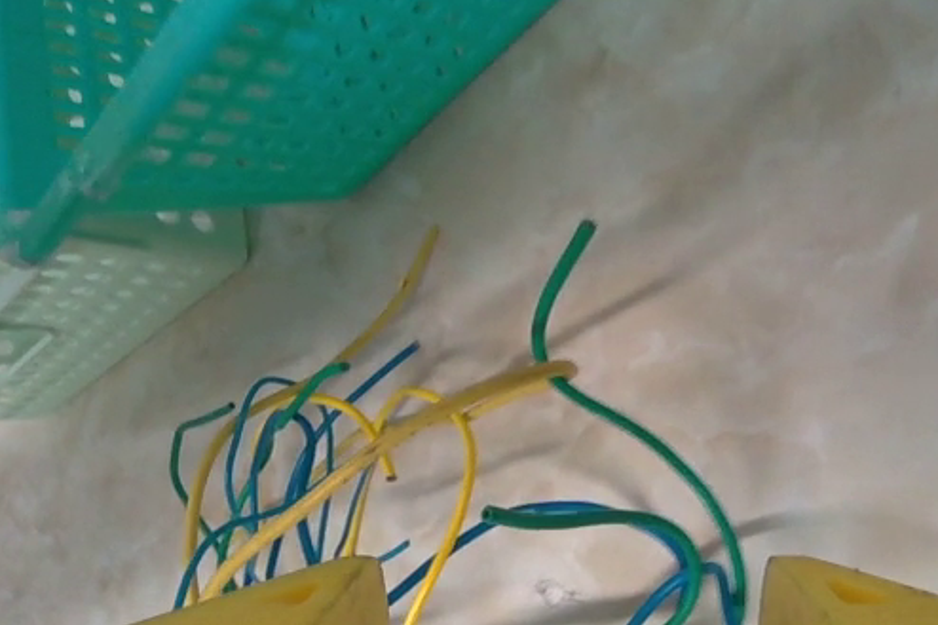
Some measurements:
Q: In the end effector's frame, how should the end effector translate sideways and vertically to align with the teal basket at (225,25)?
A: 7.2 cm to the left, 5.9 cm up
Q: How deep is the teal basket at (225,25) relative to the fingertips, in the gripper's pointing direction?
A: 9.6 cm
